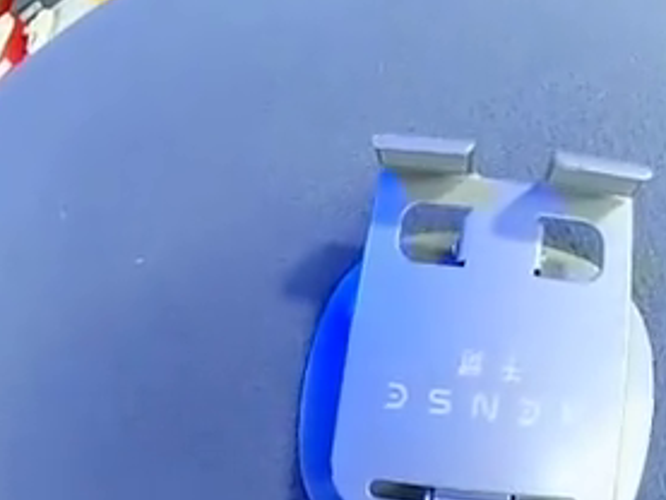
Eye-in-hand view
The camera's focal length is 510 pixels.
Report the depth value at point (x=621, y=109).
5.0 inches
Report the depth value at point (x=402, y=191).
4.4 inches
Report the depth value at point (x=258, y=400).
4.9 inches
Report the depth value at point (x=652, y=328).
4.1 inches
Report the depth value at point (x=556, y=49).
5.5 inches
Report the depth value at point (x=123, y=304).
5.7 inches
